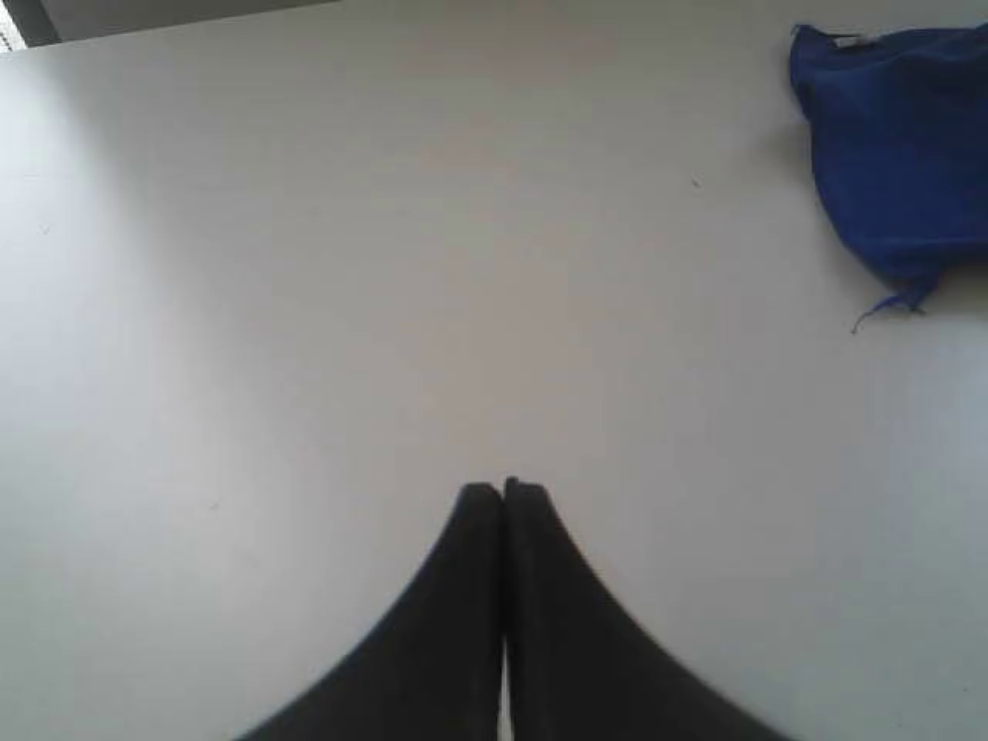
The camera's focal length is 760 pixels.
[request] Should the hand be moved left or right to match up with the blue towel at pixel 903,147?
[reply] right
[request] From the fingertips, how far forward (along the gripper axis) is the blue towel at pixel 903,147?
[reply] 0.27 m
